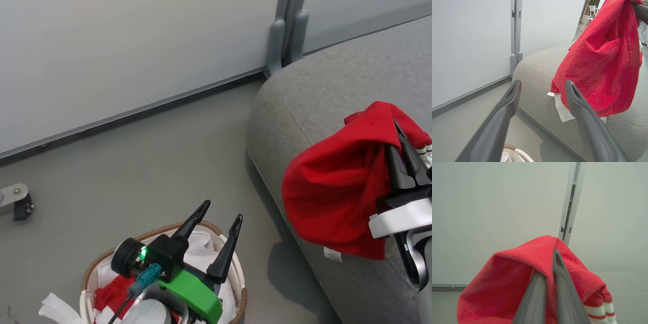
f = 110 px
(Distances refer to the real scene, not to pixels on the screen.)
Q1. Distance, the point at (545, 205) to the point at (614, 216)? Answer in a sentence.
A1. The 3D distance between the point at (545, 205) and the point at (614, 216) comes to 46.7 centimetres.

Q2. how far away is the point at (614, 216) from the camera in this shot
Answer in a sentence.
A2. From the lens, the point at (614, 216) is about 69.0 centimetres away.

Q3. How far away does the point at (492, 227) sit from the point where this was shot? Answer in a sentence.
A3. The camera is separated from the point at (492, 227) by 61.7 centimetres.

